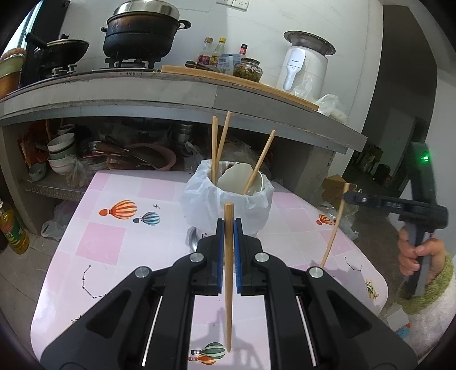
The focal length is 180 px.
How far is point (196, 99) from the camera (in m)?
0.36
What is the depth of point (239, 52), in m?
0.73
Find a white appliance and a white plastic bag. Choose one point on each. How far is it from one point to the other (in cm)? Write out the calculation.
White appliance: at (304, 66), depth ≈ 61.1 cm
White plastic bag: at (203, 202), depth ≈ 24.2 cm
Offset across the image ≈ 66.5 cm
Depth offset = 61.1 − 24.2 = 36.9 cm
Straight-line distance = √(offset across the image² + depth offset²) = √(66.5² + 36.9²) = 76.1 cm
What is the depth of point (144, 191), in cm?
42.0
